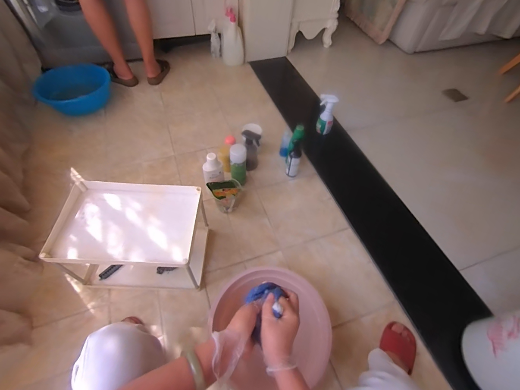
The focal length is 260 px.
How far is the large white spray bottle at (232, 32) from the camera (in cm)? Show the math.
Endpoints: (230, 6), (230, 66)
Actual size ≈ 37.6 cm
Size in pixels = 66 - 6 = 60 px
Depth = focal length × actual size / size in pixels = 260 × 37.6 / 60 = 162.9 cm
